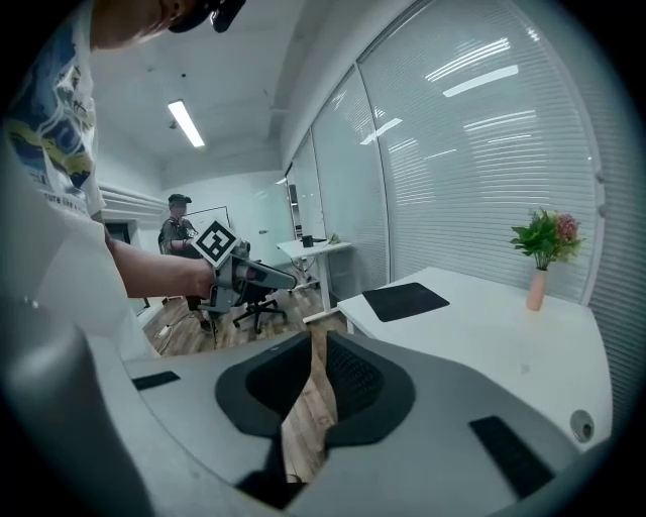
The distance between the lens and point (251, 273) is 0.25 m.
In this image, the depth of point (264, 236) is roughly 3.82 m.
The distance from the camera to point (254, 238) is 3.73 m.
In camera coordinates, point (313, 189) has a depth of 2.18 m.
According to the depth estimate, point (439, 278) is 0.61 m from the camera.
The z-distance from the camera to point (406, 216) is 0.89 m.
